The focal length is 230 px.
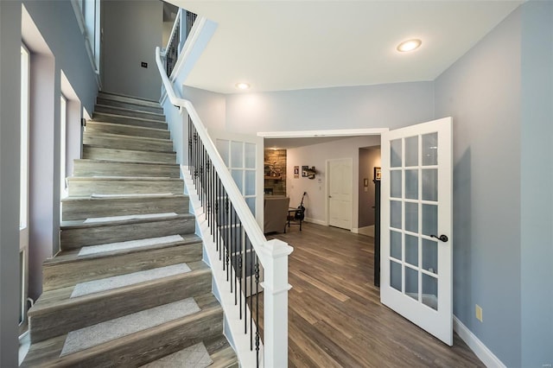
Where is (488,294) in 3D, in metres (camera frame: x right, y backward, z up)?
(1.64, -1.75, -0.85)

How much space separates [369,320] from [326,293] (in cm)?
60

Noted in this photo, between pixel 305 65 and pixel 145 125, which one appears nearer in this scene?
pixel 305 65

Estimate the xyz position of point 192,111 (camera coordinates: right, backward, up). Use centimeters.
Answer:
(-86, -232, 75)

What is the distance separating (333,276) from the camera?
10.6 ft

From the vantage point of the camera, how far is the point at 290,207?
26.4 feet

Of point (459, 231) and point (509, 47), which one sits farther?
point (459, 231)

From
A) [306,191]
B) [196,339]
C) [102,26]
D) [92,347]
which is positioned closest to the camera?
[92,347]

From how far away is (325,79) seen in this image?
258 cm

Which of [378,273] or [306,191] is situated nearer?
[378,273]

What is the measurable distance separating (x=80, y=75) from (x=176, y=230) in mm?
1981

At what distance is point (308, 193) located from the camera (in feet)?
24.8

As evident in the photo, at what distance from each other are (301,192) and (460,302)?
586cm

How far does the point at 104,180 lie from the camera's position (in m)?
2.24

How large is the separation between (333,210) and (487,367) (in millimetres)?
5089

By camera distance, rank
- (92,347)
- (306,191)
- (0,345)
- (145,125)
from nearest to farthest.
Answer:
(0,345), (92,347), (145,125), (306,191)

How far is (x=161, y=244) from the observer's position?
184cm

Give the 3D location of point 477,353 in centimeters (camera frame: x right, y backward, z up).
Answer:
(162, -182, -137)

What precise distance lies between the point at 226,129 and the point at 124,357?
8.16ft

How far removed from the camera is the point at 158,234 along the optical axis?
2.05 meters

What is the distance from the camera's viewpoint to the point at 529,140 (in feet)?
4.75

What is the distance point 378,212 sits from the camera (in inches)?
121

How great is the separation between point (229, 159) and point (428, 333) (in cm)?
264
